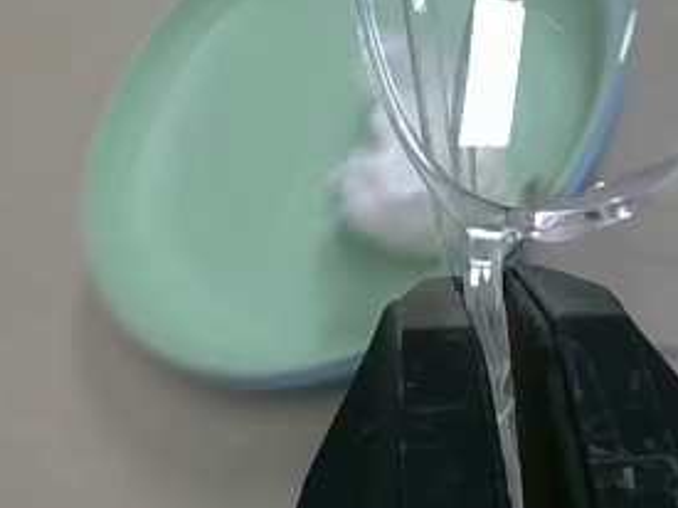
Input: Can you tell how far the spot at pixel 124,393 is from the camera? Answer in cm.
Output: It's 32.6 centimetres away.
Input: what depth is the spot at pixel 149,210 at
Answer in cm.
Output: 33.4 centimetres.
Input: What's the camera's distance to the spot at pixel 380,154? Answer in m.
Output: It's 0.281 metres away.
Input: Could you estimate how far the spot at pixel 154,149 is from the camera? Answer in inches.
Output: Roughly 13.8 inches from the viewpoint.
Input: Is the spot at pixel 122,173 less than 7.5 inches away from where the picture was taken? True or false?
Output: false
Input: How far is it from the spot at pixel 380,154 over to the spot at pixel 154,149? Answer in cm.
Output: ~10.4 centimetres
